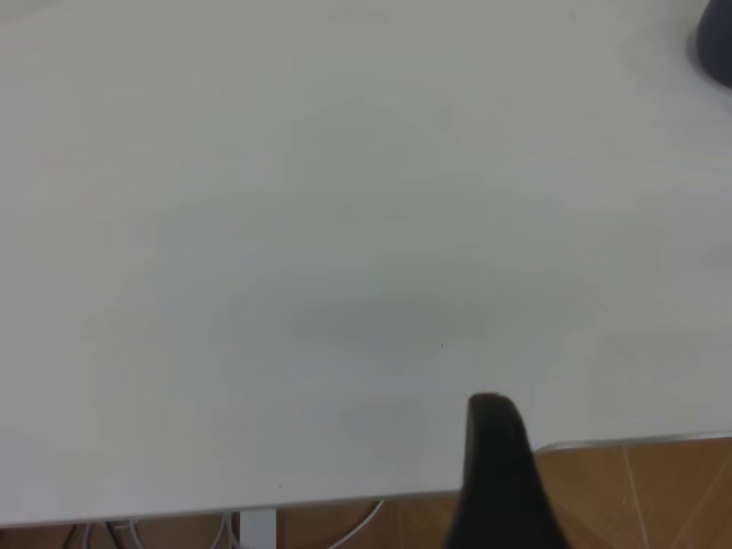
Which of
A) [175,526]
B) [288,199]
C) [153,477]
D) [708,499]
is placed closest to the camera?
[153,477]

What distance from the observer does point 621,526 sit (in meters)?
1.321

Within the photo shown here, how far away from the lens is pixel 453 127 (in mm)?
567

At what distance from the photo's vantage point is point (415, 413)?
469 mm

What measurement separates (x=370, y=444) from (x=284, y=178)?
0.220 meters

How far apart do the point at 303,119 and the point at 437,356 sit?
0.754 feet

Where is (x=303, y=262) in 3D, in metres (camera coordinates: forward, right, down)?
(0.520, -0.052, -0.015)

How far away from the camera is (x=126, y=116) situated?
582 mm

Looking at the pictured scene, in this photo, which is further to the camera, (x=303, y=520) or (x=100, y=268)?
(x=303, y=520)

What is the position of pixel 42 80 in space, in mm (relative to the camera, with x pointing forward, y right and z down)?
(602, -281, -172)

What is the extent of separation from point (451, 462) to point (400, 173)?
0.743 feet

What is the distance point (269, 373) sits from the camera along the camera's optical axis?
48.5 cm

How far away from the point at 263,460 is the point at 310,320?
0.101 m

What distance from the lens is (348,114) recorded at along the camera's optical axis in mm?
576

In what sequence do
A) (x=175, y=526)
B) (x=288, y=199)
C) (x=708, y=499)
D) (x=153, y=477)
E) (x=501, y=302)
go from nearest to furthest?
(x=153, y=477), (x=501, y=302), (x=288, y=199), (x=175, y=526), (x=708, y=499)

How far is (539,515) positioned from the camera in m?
0.088

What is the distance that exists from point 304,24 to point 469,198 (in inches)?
8.86

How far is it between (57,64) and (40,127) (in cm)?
6.7

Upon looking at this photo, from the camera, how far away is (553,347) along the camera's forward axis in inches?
19.11

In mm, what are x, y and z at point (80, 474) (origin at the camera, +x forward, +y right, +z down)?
(461, -191, 125)

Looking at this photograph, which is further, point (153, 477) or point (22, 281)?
point (22, 281)

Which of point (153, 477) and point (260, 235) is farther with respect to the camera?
point (260, 235)

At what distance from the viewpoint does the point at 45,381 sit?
1.599 feet
